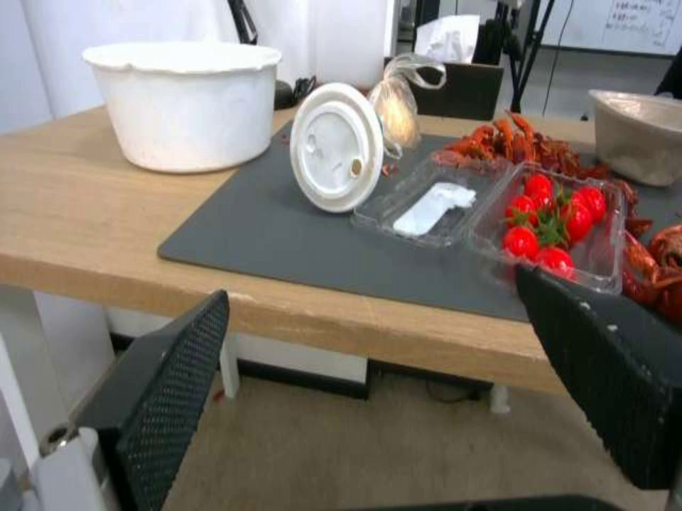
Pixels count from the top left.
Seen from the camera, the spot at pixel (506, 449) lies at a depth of 109.0 centimetres.
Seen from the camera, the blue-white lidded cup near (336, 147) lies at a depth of 31.7 centimetres.
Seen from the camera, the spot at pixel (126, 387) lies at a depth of 7.5 centimetres.
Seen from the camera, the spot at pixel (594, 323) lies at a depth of 8.2 centimetres.
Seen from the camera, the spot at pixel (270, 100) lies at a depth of 44.1 centimetres.
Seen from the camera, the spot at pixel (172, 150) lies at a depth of 38.9 centimetres.
